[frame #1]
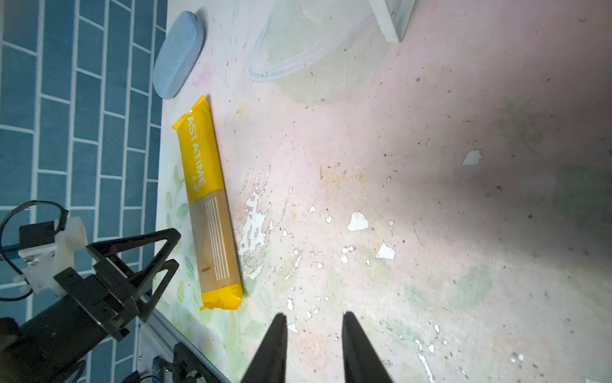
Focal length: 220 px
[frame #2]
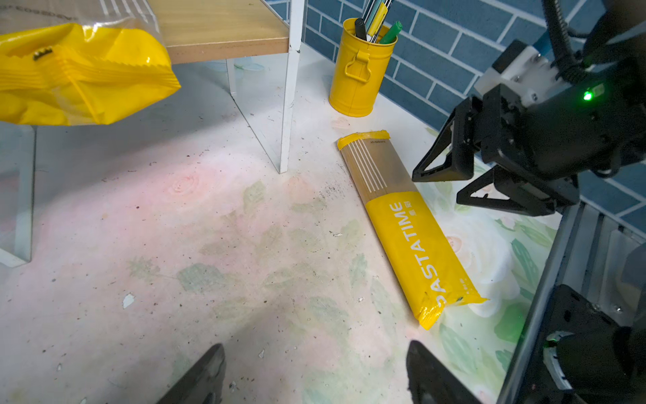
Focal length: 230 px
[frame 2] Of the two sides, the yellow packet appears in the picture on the right.
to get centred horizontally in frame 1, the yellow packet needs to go right.
